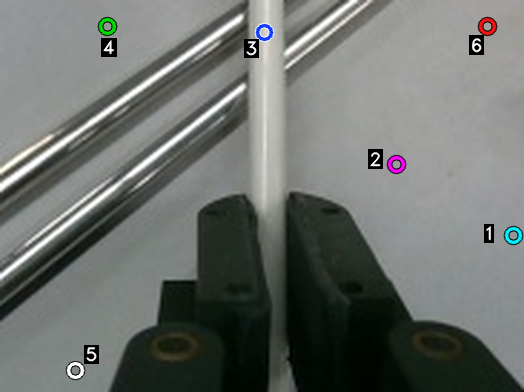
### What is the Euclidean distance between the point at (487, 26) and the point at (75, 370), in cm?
10.3

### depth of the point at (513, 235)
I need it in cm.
12.1

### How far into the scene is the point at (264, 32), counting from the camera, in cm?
11.1

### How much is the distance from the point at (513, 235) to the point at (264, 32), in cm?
6.1

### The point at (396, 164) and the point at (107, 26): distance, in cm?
6.2

